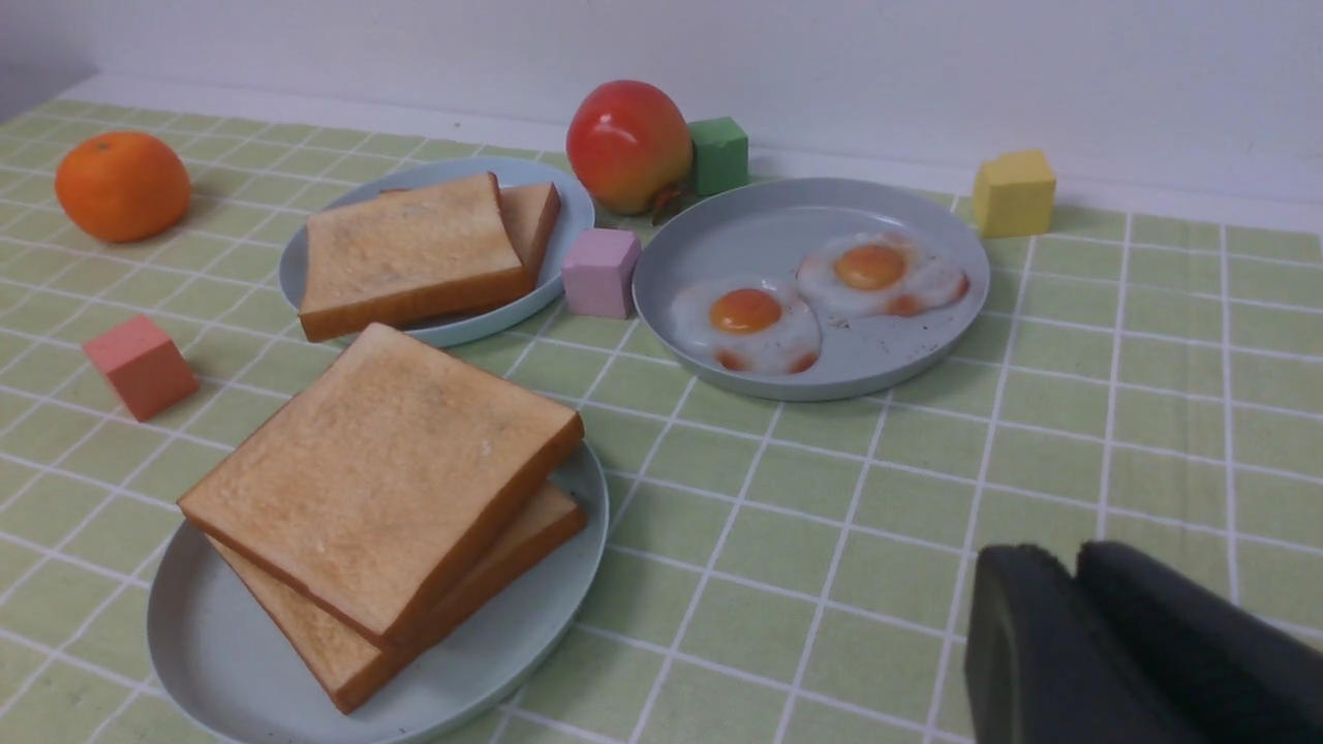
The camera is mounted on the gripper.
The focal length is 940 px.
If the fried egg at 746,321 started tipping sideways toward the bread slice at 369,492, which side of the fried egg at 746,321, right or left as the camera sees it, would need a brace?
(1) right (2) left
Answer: (2) left
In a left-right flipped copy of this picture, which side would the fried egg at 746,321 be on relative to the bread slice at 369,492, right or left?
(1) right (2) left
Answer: (2) left
